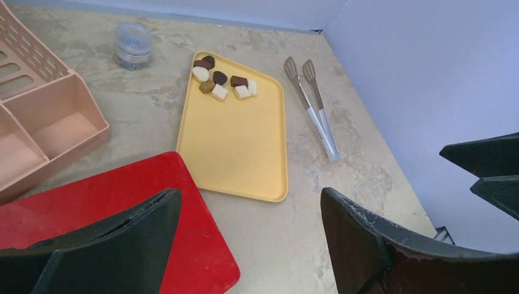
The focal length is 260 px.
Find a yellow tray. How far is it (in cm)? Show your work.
Location: (231, 145)
Opposite edges: (182, 116), (285, 135)
Size in pixels = √((285 - 182)² + (135 - 116)²) = 105 px
True size ≈ 22.1 cm
Distance from the camera = focal length · true size / size in pixels = 260 · 22.1 / 105 = 54.7 cm
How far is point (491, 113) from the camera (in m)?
0.60
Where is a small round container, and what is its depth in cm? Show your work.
Location: (134, 38)
Opposite edges: (134, 23), (134, 69)
Size in pixels = 69 - 23 = 46 px
True size ≈ 7.5 cm
Distance from the camera = focal length · true size / size in pixels = 260 · 7.5 / 46 = 42.4 cm
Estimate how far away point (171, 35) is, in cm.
55.0
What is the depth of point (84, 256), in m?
0.07
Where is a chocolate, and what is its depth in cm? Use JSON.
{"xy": [218, 76], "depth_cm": 53.7}
